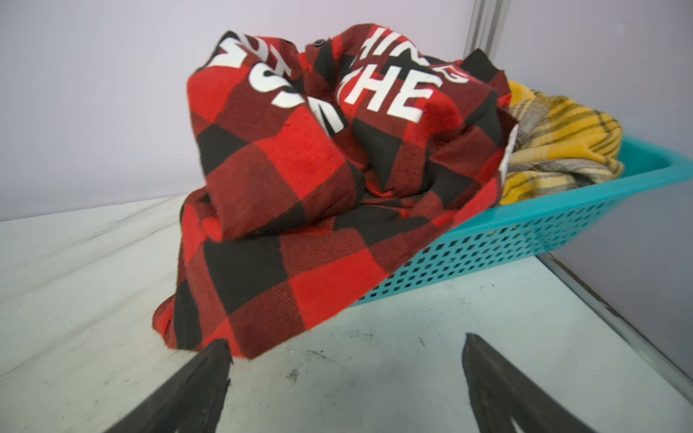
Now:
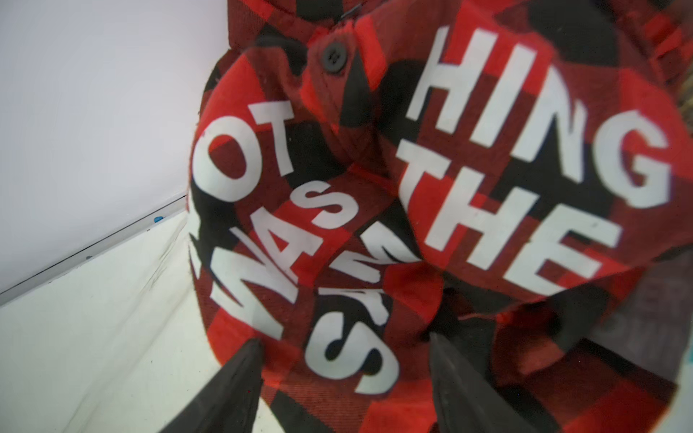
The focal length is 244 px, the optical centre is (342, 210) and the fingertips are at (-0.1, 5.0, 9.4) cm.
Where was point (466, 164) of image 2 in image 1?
[369, 63]
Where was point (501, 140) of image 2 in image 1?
[385, 52]
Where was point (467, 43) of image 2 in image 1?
[375, 31]
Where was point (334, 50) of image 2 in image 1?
[321, 40]
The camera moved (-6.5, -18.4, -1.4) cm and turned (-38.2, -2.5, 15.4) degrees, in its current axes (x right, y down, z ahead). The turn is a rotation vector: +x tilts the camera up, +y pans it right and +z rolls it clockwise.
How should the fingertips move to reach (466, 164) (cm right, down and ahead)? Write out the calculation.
Same point in image 1: (369, 63)
Lens distortion: small
Without the rotation = (369, 63) rotated by (38.2, 2.5, -15.4) degrees = (285, -445)
Parallax in y = -445 − 164 = -609 px
Pixels from centre = -445 − 210 = -655 px
Depth = (focal length × move down − pixels from centre × move ahead) / parallax = (244 × (-18.4) − (-655) × (-1.4)) / (-609) = (-4489.6 − 917) / (-609) = -5406.6 / (-609) = 8.9 cm
Right of the camera = (x − centre x) × depth / focal length = (466 − 342) × 8.9 / 244 = 4.5 cm
Down from the camera = (y − centre y) × depth / focal length = (164 − 210) × 8.9 / 244 = -1.7 cm
Offset = (right, down, depth) − fingertips = (4.5, -1.7, 8.9) − (-0.1, 5.0, 9.4) = (4.6, -6.7, -0.5) cm
Between the fingers? no
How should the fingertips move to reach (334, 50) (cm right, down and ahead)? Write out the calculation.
Same point in image 1: (321, 40)
Lens distortion: small
Without the rotation = (321, 40) rotated by (38.2, 2.5, -15.4) degrees = (141, -518)
Parallax in y = -518 − 50 = -568 px
Pixels from centre = -518 − 210 = -728 px
Depth = (focal length × move down − pixels from centre × move ahead) / parallax = (244 × (-18.4) − (-728) × (-1.4)) / (-568) = (-4489.6 − 1019.2) / (-568) = -5508.8 / (-568) = 9.7 cm
Right of the camera ≈ -0.3 cm
Down from the camera ≈ -6.0 cm
Offset = (right, down, depth) − fingertips = (-0.3, -6.0, 9.7) − (-0.1, 5.0, 9.4) = (-0.2, -11.0, 0.3) cm
Between the fingers? no
